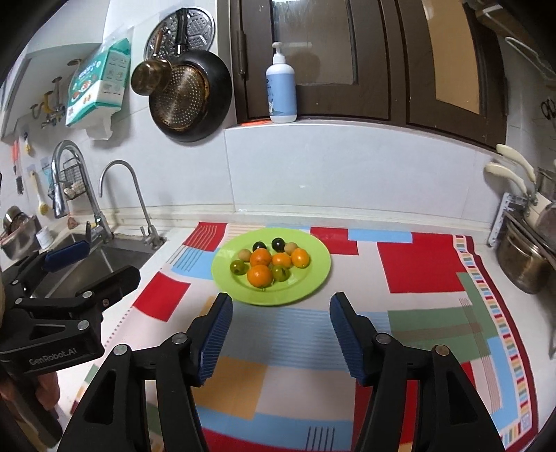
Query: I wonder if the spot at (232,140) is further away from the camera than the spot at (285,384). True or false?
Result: True
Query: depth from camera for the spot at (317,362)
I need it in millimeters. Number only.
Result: 237
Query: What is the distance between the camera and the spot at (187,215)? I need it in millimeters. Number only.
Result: 544
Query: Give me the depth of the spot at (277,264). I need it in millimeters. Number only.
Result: 374
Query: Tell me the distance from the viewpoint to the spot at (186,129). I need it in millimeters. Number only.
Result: 390
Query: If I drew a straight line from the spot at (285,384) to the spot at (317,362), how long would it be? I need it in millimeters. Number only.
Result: 49
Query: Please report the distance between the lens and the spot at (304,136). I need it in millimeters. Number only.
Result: 396
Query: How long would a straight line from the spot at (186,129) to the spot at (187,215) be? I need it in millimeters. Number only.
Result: 236
